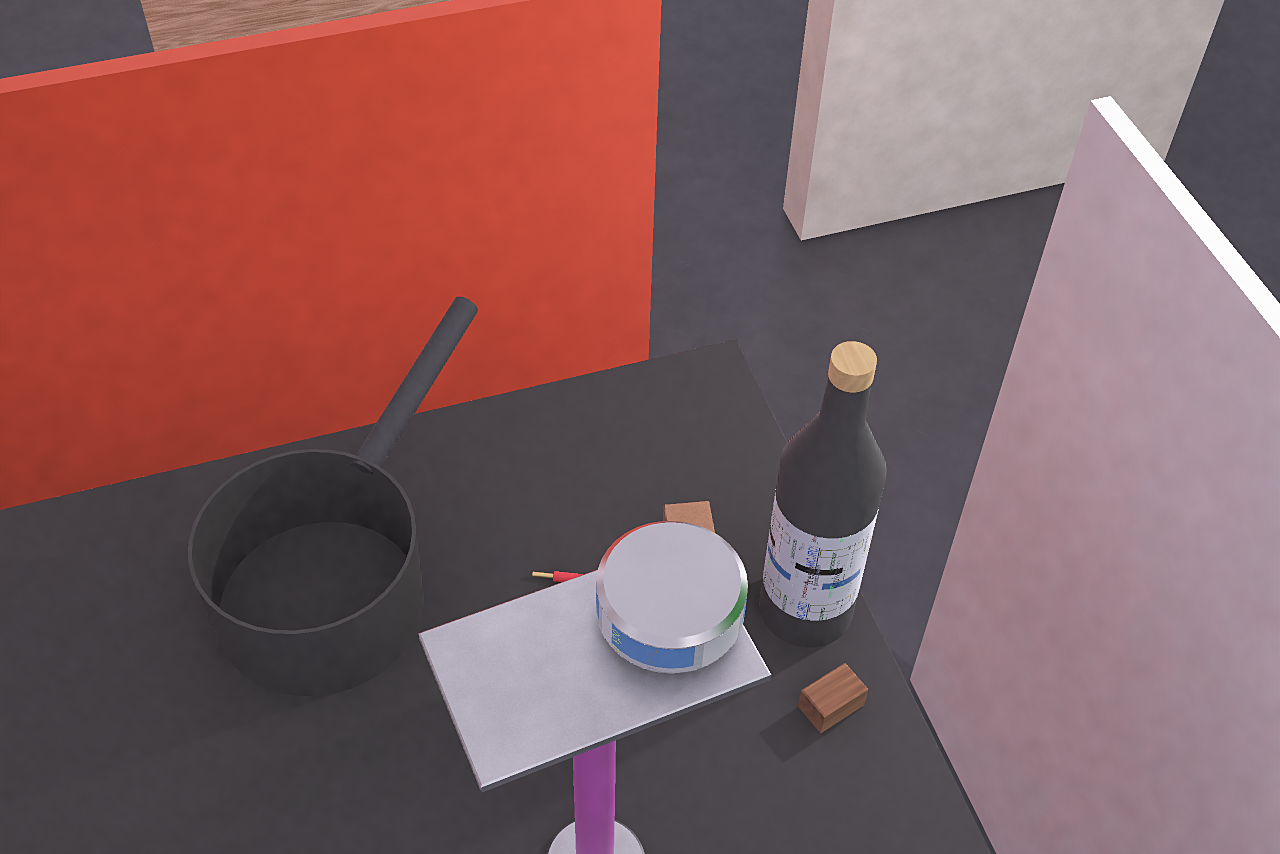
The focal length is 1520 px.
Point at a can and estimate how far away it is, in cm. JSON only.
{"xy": [671, 596], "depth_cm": 84.0}
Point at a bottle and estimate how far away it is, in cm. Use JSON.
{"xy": [824, 510], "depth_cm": 106.3}
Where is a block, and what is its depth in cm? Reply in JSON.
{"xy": [832, 697], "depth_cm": 114.6}
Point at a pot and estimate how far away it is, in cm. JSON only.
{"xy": [320, 551], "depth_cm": 124.8}
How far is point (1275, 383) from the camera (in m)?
1.18
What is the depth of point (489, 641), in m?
0.86
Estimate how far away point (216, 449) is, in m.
1.70
